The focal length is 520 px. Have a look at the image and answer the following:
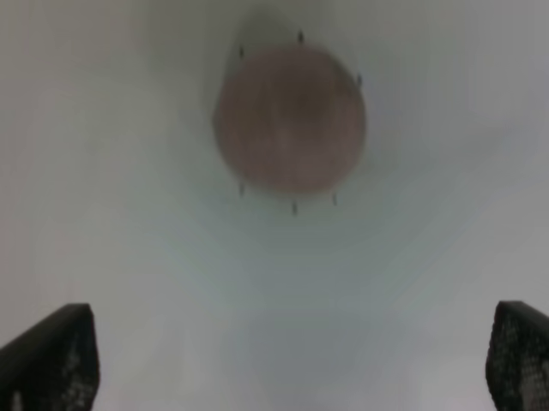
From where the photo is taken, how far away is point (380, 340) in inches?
10.45

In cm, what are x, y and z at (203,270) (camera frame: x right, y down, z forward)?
(-3.6, 3.2, 27.0)

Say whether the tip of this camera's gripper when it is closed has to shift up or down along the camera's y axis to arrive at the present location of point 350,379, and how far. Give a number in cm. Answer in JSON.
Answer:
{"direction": "down", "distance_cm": 5.7}

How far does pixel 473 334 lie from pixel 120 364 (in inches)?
7.17

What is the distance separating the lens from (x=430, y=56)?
0.262 meters

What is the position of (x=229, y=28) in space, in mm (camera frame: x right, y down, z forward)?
(-22, -93, 267)

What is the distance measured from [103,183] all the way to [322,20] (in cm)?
14.1

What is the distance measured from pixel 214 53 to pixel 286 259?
0.371ft

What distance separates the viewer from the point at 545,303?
261 millimetres

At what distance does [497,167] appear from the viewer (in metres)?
0.261

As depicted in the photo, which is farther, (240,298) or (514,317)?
(240,298)

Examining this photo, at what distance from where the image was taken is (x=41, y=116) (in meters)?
0.273

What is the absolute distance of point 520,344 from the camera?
107 mm

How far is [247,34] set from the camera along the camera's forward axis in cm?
26.6

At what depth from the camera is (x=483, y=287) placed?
262mm

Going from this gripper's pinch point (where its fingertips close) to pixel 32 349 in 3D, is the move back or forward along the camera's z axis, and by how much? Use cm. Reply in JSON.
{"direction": "back", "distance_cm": 2.7}

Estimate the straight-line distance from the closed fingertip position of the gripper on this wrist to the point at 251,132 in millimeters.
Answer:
112

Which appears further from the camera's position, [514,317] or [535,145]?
[535,145]

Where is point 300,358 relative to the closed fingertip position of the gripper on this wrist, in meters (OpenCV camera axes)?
(0.010, 0.047, 0.148)

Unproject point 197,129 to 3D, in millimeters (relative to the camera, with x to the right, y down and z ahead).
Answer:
(-39, -41, 269)

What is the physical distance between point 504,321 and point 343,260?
0.153m

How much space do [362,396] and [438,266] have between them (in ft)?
0.253

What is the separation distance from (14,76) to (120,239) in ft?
0.335

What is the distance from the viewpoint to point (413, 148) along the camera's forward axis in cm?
26.3
